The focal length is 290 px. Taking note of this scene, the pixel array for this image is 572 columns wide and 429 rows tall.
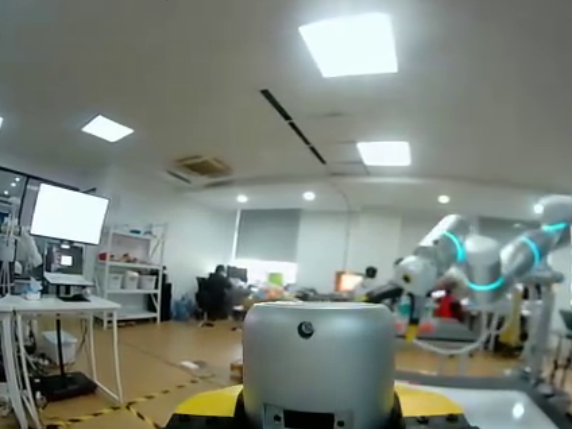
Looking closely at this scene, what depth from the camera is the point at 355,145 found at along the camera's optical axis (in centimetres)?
328.9

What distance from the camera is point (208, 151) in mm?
3844

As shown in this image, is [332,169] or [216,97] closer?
[216,97]

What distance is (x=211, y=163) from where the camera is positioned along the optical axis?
167.90 inches

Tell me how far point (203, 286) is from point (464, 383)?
5.14 meters

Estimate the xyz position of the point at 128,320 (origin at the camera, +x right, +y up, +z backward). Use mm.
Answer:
(-2678, -1604, -4013)

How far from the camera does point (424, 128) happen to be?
2653 mm

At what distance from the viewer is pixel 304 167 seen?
164.95 inches

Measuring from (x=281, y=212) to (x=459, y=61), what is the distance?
436.7 centimetres

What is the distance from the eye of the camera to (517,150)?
2.42 meters

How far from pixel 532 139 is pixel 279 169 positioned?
3406 mm

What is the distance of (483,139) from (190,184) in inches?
186.17

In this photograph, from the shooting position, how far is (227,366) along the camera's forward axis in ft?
8.97

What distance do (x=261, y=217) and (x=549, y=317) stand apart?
200.06 inches

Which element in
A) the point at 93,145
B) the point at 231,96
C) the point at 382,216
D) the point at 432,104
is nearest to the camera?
the point at 432,104

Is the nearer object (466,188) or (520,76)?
(520,76)

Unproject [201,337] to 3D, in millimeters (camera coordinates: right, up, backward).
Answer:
(-1288, -1749, -3799)

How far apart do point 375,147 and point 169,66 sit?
7.882 ft

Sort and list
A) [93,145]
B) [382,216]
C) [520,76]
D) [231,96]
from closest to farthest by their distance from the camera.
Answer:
[520,76]
[231,96]
[93,145]
[382,216]

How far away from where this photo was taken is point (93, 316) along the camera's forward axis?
371.9 centimetres

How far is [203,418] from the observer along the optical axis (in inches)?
2.74

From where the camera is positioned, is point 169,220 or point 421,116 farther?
point 169,220

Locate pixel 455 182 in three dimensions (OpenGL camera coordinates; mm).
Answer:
(2353, 538, -3538)
